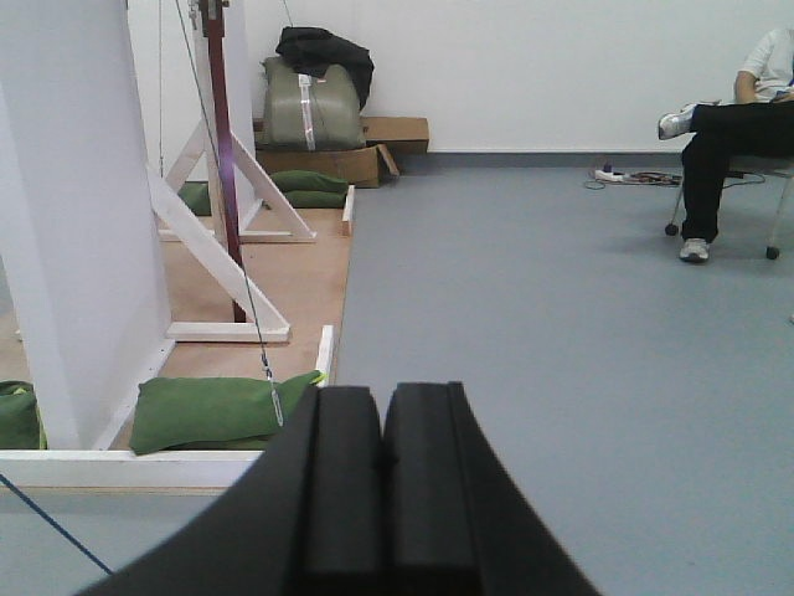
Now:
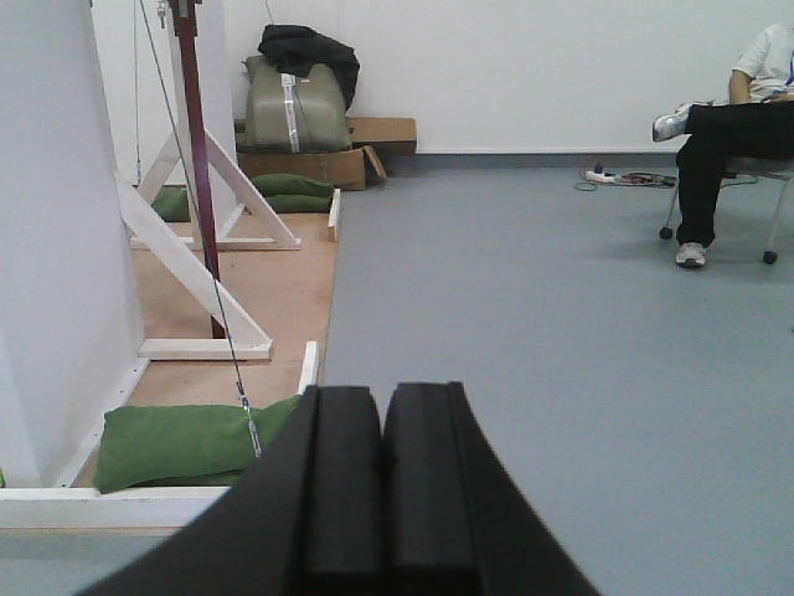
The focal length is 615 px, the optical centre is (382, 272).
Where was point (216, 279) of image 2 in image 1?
[240, 267]
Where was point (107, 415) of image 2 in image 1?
[140, 385]
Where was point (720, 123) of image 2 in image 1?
[723, 122]
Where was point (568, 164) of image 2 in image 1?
[578, 164]
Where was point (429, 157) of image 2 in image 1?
[441, 155]
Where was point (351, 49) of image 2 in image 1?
[366, 50]
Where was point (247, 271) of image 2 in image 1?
[266, 262]
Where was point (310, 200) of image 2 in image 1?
[326, 196]
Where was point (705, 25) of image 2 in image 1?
[713, 27]
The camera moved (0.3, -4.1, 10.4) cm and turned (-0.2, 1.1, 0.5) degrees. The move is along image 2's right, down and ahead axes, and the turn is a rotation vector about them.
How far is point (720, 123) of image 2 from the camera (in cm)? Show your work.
In image 1: (723, 122)
Lens distortion: small
Without the rotation = (723, 122) rotated by (0.2, -1.1, -0.5) degrees = (707, 118)
Shift in x = 707 − 720 = -13 px
Pixels from centre = 707 − 382 = 325 px
Depth = (focal length × move right − pixels from centre × move ahead) / shift = (615 × 0.3 − 325 × 10.4) / (-13) = (184.5 − 3380) / (-13) = -3195.5 / (-13) = 245.8 cm
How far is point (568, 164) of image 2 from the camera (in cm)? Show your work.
In image 1: (578, 164)
Lens distortion: small
Without the rotation = (578, 164) rotated by (0.2, -1.1, -0.5) degrees = (564, 161)
Shift in x = 564 − 568 = -4 px, too small to triangulate
Depth ≈ 419.9 cm
